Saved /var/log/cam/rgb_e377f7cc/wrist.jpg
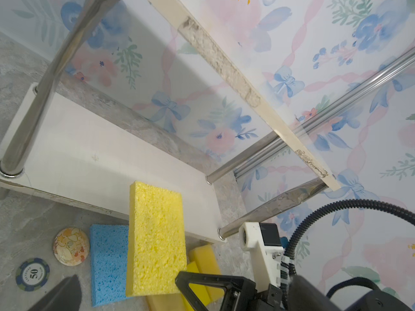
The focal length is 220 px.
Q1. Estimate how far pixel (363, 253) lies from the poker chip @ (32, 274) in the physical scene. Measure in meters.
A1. 0.844 m

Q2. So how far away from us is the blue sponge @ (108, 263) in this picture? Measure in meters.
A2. 0.345 m

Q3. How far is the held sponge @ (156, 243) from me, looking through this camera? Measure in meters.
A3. 0.251 m

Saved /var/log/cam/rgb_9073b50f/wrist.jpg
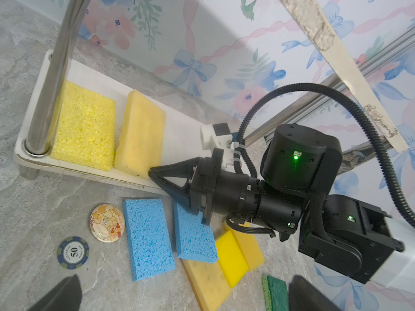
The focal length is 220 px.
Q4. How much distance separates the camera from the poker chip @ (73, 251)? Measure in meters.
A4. 0.273 m

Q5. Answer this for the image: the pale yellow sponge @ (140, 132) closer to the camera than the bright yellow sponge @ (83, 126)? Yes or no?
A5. no

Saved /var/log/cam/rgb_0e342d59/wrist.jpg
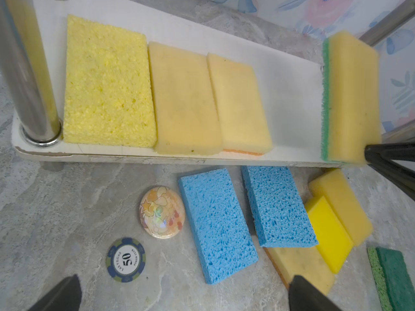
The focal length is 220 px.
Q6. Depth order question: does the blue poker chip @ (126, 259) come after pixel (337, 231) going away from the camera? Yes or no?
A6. no

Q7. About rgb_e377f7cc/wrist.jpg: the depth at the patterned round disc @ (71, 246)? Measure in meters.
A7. 0.319 m

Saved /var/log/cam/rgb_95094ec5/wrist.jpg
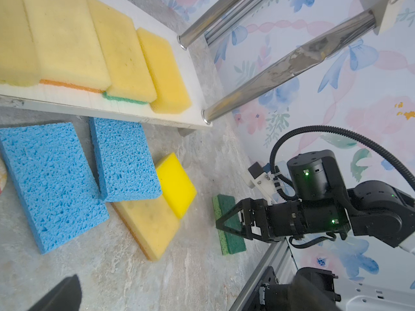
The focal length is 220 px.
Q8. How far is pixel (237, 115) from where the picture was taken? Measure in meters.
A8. 0.846 m

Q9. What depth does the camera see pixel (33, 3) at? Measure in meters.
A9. 0.183 m

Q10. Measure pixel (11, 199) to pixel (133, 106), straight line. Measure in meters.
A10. 0.160 m

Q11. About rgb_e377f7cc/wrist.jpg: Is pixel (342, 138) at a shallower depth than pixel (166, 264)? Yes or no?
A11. no

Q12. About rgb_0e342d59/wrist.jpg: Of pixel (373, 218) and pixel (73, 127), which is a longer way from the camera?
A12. pixel (373, 218)

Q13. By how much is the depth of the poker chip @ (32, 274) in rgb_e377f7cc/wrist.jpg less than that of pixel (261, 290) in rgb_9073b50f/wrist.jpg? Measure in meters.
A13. 0.237 m

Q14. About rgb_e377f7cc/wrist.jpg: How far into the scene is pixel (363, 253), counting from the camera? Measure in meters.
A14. 0.708 m

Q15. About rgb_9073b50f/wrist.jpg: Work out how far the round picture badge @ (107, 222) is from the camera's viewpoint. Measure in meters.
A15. 0.321 m

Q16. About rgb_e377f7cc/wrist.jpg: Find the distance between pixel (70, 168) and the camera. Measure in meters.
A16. 0.324 m

